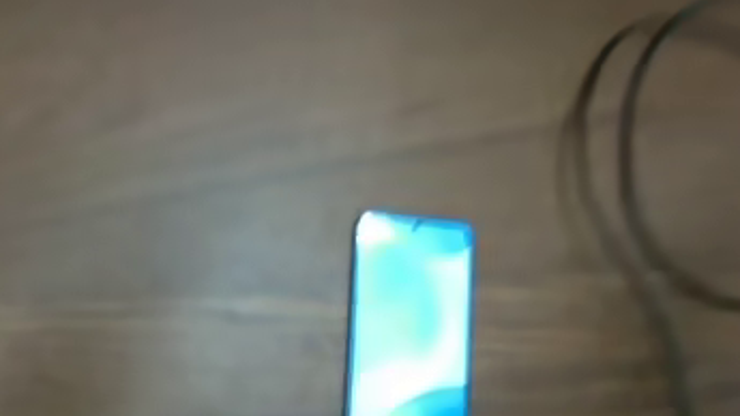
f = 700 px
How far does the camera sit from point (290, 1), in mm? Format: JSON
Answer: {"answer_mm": 465}
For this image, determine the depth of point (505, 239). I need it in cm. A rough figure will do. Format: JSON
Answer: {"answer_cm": 47}
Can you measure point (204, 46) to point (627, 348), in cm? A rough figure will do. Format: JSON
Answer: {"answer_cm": 34}
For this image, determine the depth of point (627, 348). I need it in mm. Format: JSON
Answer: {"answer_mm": 484}
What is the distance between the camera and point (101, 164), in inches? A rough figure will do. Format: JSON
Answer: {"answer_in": 16}
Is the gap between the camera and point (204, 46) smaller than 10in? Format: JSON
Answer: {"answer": false}
